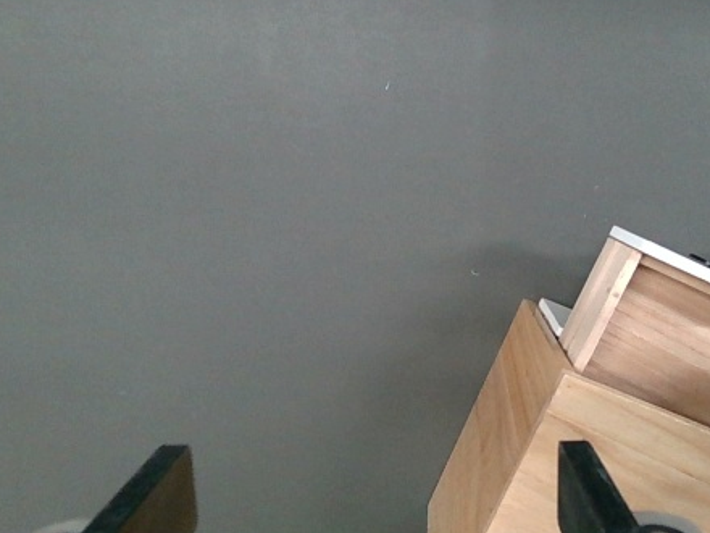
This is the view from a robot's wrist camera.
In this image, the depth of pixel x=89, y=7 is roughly 0.62 metres.
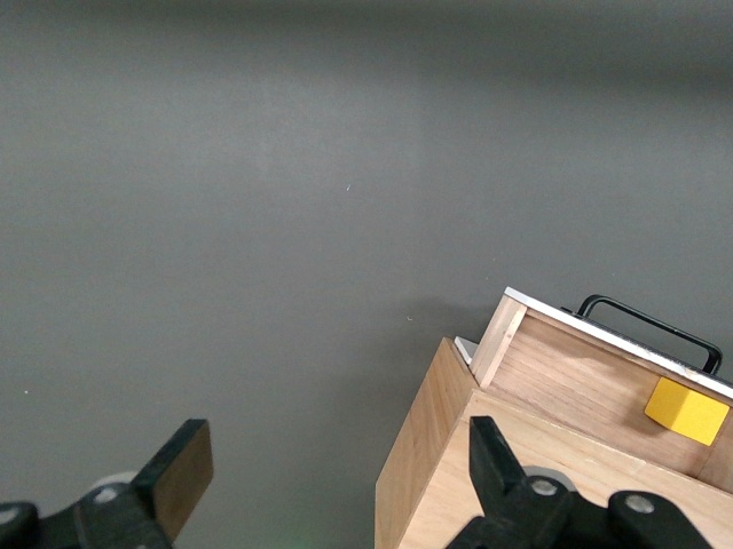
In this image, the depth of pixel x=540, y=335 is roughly 0.51 metres.
